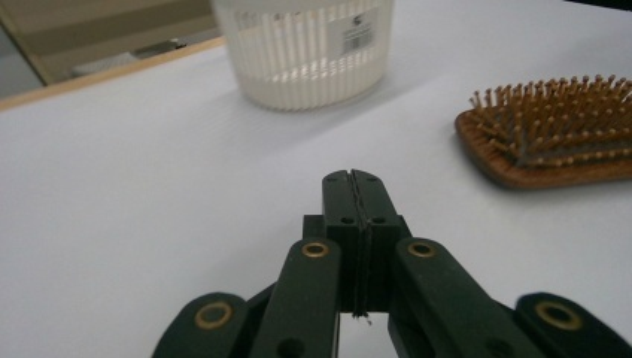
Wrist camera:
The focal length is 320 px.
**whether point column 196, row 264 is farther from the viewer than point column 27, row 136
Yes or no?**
no

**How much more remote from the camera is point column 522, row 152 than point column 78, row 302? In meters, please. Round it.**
0.03m

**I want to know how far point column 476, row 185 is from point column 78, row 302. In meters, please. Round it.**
0.24m

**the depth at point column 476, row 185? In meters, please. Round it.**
0.21m

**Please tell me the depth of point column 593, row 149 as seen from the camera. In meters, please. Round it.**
0.19m

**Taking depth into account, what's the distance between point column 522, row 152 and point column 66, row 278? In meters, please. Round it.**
0.27m

